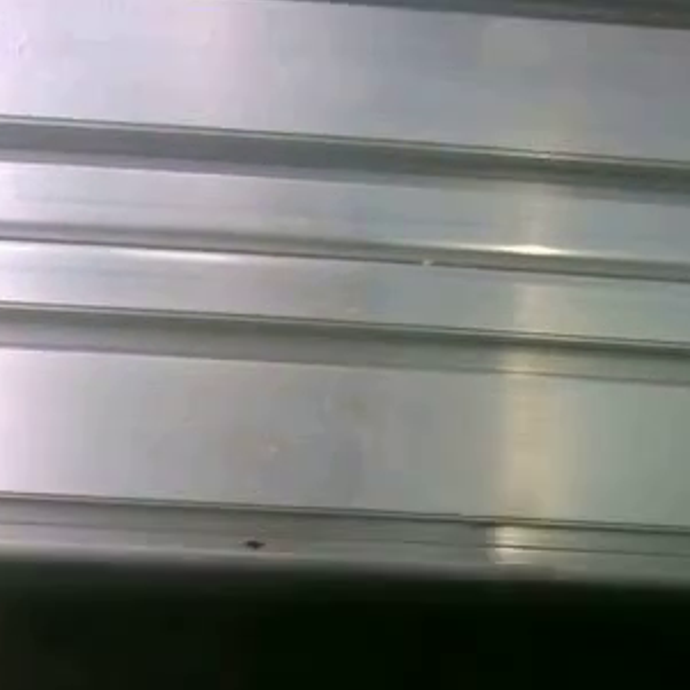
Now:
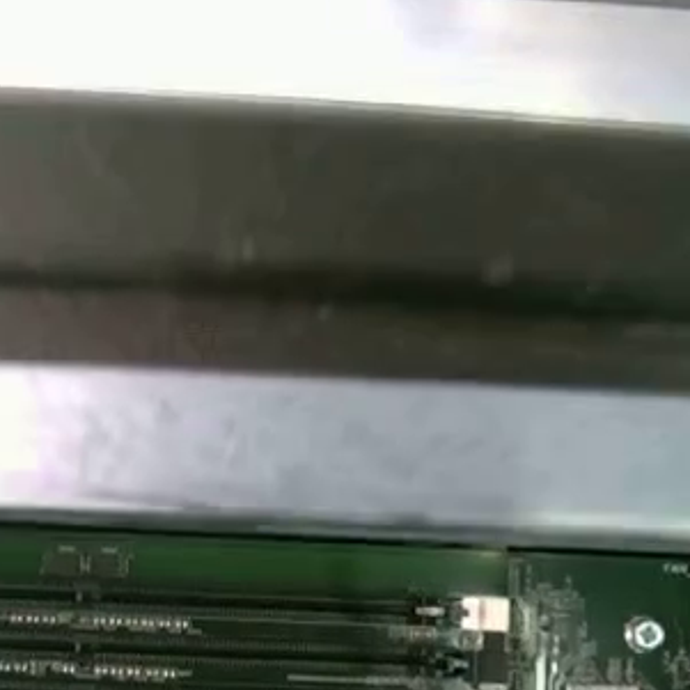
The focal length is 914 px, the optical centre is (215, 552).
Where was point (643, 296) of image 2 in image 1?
moved
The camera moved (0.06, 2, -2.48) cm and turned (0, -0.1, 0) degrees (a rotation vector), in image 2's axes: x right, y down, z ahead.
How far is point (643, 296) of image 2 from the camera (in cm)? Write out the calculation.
Same point in image 1: it moved, so can't triangulate
Depth by eye: about 4.0 cm
